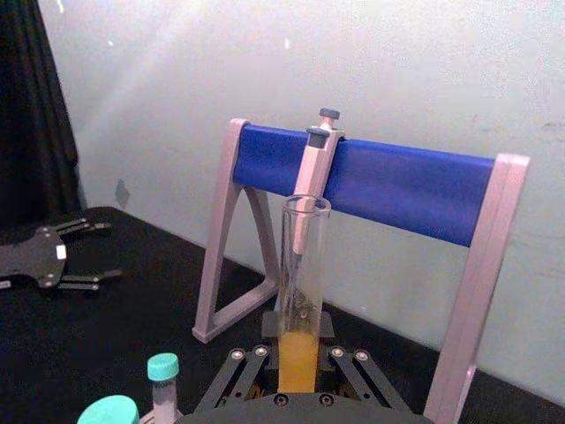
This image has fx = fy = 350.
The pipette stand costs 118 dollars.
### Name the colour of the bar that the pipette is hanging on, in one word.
Blue

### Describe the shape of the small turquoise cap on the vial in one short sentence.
The cap is a short cylinder.

### does the camera sit more than 40 centimetres from the point at [459, 371]
Return a boolean.
false

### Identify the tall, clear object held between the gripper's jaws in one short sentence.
It is a clear test tube with some liquid in it.

### If I'm looking through this camera, how far away is the point at [141, 153]?
As far as I can tell, the point at [141, 153] is 74.1 centimetres from the camera.

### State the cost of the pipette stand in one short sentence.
The pipette stand costs 118 dollars.

### Depth estimate for the test tube at [301, 265], please.
The test tube at [301, 265] is at a depth of 11.9 centimetres.

### At what distance from the camera does the point at [326, 407] appear?
Along the camera's viewing axis, the point at [326, 407] is 9.6 centimetres out.

